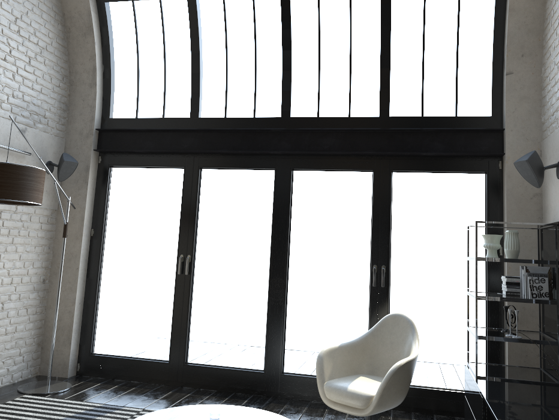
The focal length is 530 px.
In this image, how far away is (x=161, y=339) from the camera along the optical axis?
8214 millimetres

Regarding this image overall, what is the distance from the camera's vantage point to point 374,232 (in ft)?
17.0

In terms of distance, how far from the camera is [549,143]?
4.52 m

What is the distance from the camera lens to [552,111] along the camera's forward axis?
4.44 meters

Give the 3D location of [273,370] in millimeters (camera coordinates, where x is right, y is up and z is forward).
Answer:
(-54, -1556, 5303)

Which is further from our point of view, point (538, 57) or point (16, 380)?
point (16, 380)

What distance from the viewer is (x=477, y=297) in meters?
4.03

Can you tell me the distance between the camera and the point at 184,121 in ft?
18.8

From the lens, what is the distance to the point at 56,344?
5719mm

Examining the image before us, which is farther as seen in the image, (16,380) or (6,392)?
(16,380)

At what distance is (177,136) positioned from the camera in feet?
18.7

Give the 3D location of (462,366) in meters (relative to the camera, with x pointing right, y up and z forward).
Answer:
(2.45, -2.08, 7.23)

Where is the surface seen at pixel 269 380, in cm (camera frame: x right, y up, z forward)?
(-9, -165, 531)

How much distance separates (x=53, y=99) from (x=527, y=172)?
15.6 ft

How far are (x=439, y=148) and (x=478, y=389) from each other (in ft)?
7.51

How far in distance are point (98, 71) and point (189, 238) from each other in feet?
7.02

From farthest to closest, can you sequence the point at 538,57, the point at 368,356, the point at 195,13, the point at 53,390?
the point at 195,13, the point at 53,390, the point at 538,57, the point at 368,356

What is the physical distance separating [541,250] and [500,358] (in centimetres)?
111

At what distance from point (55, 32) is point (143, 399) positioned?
3869 millimetres

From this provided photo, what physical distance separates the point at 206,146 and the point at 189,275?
53.6 inches

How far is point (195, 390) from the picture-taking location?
5409 mm

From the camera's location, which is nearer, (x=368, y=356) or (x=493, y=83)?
(x=368, y=356)

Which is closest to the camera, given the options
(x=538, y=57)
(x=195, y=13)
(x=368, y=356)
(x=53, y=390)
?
(x=368, y=356)
